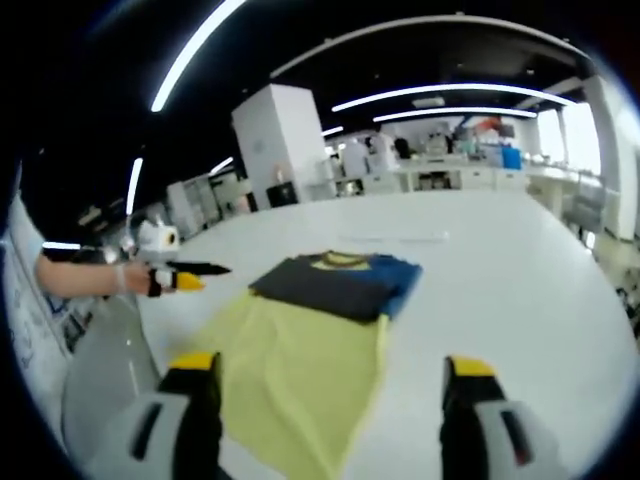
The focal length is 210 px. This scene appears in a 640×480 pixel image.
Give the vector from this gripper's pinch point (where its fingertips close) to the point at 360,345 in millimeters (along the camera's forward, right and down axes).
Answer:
(129, 30, 59)

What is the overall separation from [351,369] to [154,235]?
396 millimetres

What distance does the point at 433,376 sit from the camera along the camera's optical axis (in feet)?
0.610

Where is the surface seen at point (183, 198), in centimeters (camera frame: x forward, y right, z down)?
(488.1, -426.9, -176.1)

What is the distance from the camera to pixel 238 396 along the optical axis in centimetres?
21.2

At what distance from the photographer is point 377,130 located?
18.060ft

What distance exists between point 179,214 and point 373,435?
6548mm

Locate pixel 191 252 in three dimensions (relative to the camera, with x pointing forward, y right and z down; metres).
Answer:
(1.072, -0.832, -0.037)

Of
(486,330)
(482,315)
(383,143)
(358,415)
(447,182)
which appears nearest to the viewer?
(358,415)

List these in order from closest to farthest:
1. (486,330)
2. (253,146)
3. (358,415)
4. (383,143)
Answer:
(358,415) → (486,330) → (383,143) → (253,146)

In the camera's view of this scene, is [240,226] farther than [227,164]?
No

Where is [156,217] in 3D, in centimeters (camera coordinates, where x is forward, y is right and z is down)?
(426.6, -478.0, -113.8)

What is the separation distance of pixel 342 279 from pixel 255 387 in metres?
0.257

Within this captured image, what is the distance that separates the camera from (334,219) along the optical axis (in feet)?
2.786

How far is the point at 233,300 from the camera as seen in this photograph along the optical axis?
0.439 meters

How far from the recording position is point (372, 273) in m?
0.403

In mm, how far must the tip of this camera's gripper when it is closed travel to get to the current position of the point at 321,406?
123

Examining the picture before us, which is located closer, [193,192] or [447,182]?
[447,182]

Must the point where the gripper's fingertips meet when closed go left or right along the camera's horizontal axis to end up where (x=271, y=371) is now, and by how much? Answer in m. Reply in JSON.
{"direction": "left", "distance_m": 0.089}

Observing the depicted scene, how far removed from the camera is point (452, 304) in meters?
0.275

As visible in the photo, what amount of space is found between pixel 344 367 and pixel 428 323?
0.130m

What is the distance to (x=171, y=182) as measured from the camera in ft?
14.753

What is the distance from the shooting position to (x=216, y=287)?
0.532 meters

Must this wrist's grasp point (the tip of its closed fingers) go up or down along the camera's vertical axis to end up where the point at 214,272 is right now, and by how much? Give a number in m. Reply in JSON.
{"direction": "up", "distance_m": 0.028}

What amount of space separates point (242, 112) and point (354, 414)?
3.831m

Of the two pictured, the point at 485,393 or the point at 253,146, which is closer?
the point at 485,393

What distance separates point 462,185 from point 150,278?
250.7 centimetres
